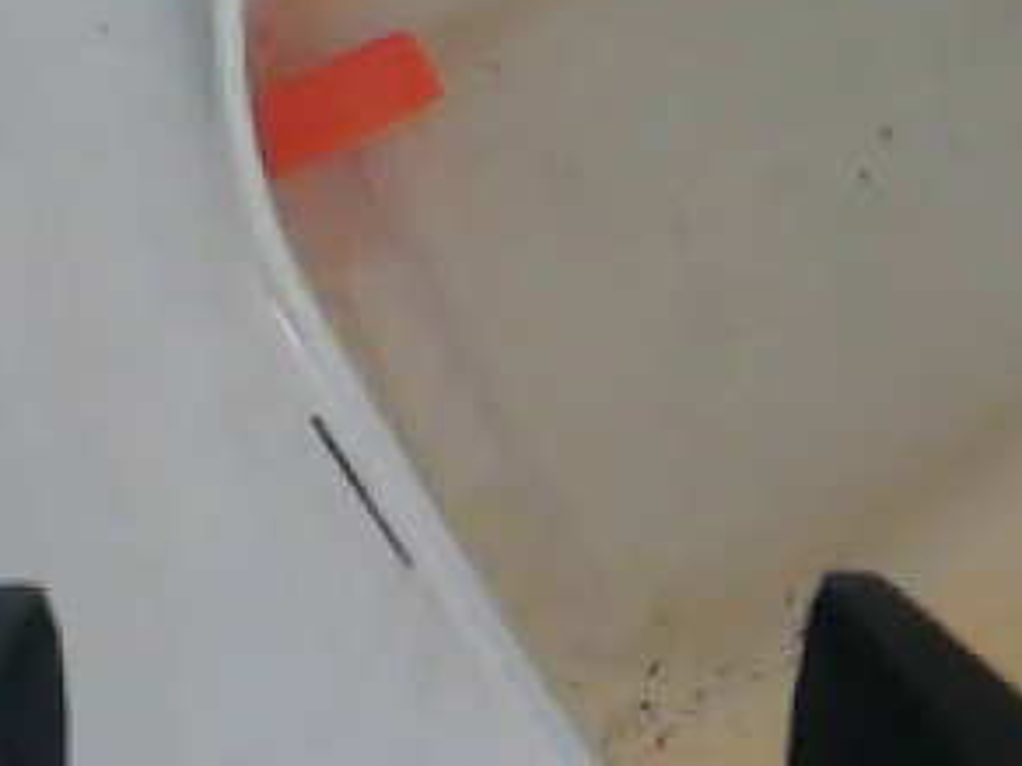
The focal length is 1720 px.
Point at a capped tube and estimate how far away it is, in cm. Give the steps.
Location: (348, 103)
Edge pixels: (261, 134), (433, 65)
Size in pixels = √((433 − 261)² + (134 − 65)²) = 185 px
Physical size ≈ 3.2 cm
Distance = focal length × physical size / size in pixels = 1720 × 3.2 / 185 = 29.8 cm
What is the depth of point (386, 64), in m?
0.286
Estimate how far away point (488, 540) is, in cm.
29.0
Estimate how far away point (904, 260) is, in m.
0.310
